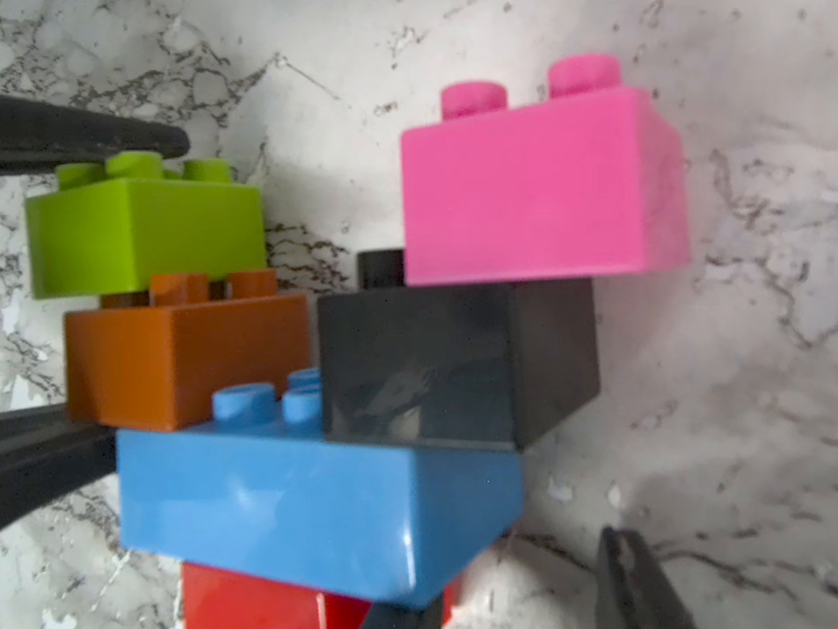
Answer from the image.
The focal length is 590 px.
**If an outpainting tool extended the scene outward past the blue bar at (297, 498), away from the orange brick at (170, 353), which border would grow, left or right?**
right

**Which one, the lime-green brick at (143, 234) or the blue bar at (297, 498), is not the leftmost of the two?**
the blue bar

**Suppose a fan blew on the lime-green brick at (143, 234) from the side that faces the centre of the picture. Which way would it get pushed, left or right?**
left

